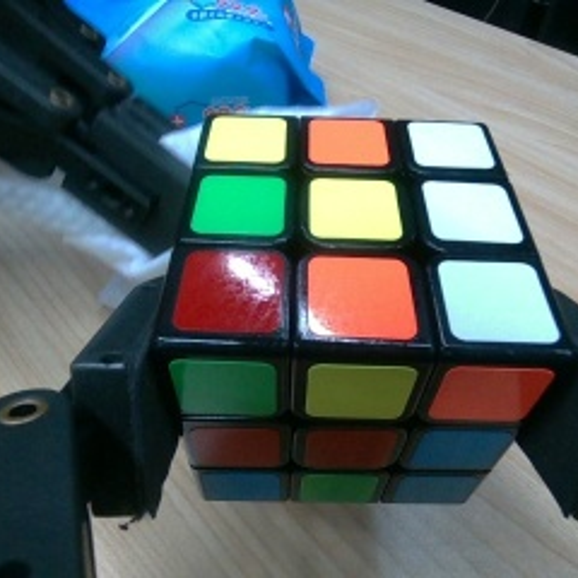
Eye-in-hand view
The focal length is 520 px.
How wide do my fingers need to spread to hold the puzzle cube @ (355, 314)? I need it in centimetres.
Approx. 5.7 centimetres
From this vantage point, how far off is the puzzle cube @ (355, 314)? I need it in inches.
Approx. 2.9 inches
